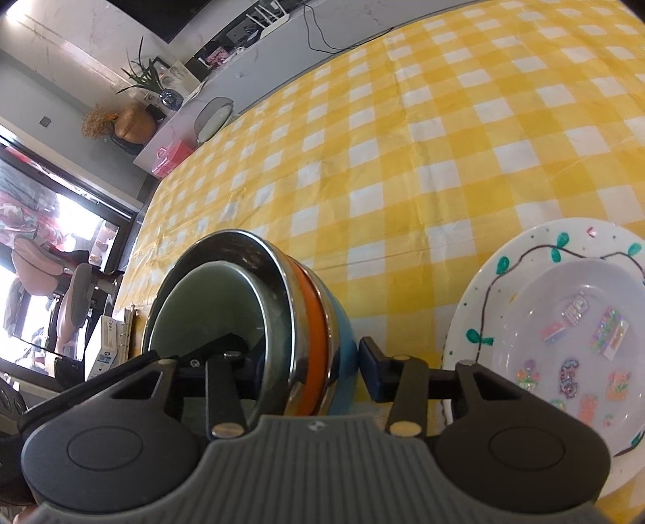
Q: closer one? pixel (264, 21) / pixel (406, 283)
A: pixel (406, 283)
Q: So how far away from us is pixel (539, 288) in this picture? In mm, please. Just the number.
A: 120
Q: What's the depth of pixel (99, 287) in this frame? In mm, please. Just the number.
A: 1454
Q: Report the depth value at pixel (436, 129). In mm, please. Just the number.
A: 220
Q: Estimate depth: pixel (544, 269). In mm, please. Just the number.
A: 122
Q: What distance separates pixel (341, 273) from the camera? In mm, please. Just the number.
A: 223
